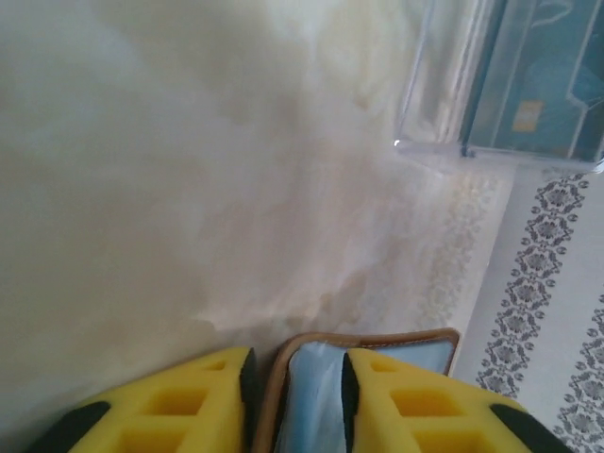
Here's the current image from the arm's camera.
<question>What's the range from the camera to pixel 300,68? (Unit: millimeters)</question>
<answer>88 mm</answer>
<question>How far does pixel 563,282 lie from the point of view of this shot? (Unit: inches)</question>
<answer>25.1 in</answer>
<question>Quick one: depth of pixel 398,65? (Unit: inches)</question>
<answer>5.2 in</answer>
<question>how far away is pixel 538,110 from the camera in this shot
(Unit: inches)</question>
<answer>5.3 in</answer>
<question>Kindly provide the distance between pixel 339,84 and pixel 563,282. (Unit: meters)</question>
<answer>0.712 m</answer>
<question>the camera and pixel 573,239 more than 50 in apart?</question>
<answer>no</answer>
